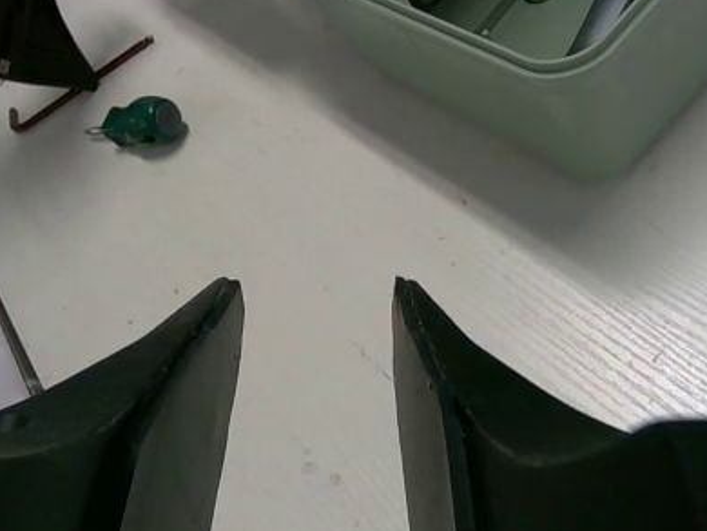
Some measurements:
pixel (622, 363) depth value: 298 mm
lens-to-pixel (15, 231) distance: 517 mm
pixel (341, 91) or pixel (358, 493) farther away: Pixel (341, 91)
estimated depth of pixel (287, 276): 393 mm
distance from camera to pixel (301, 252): 396 mm
